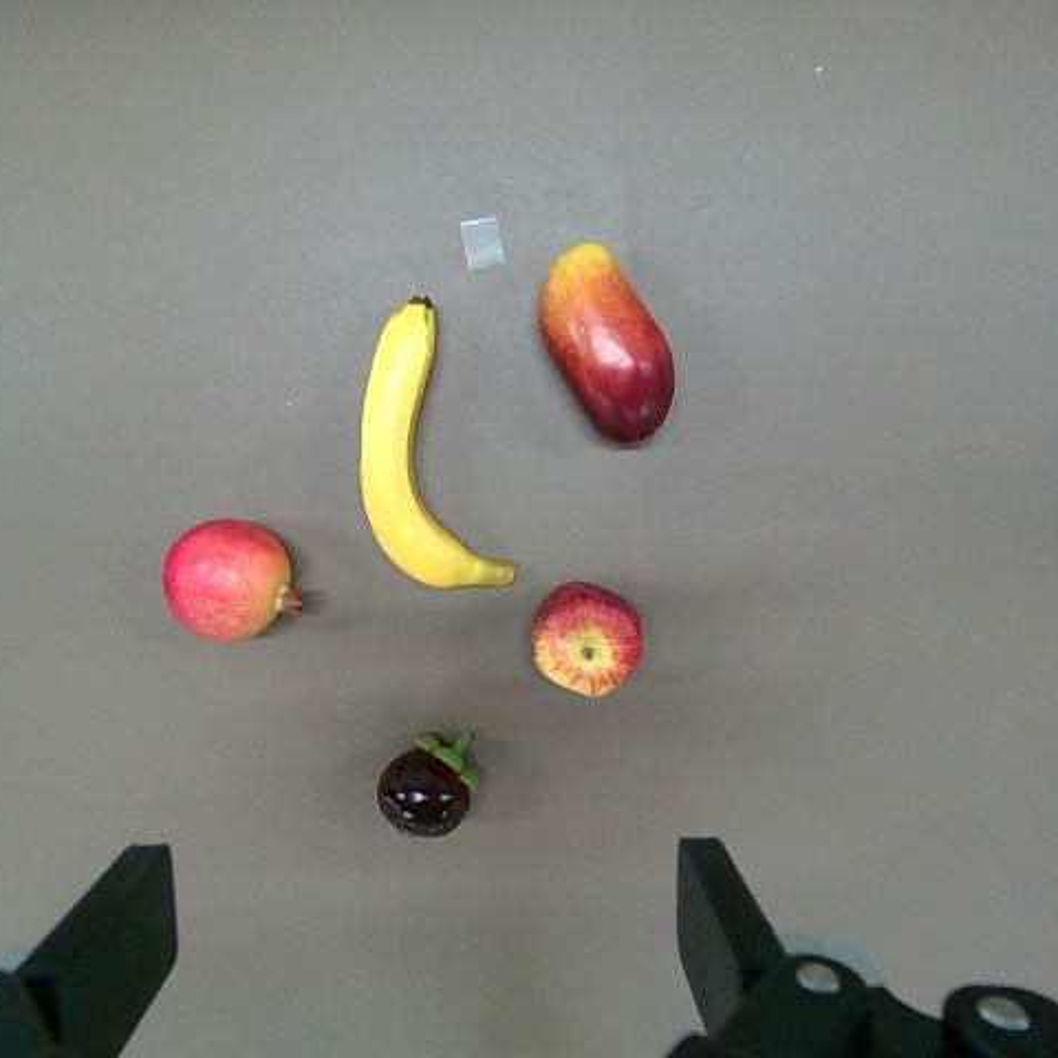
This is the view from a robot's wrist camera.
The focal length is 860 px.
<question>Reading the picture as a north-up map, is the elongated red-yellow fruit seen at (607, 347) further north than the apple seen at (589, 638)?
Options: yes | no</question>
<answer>yes</answer>
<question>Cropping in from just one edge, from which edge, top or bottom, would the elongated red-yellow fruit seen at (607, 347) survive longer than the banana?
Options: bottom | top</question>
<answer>bottom</answer>
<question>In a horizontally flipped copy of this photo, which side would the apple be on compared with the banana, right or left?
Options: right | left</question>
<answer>left</answer>
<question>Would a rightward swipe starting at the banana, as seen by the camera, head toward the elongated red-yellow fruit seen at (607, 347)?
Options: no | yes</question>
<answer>yes</answer>
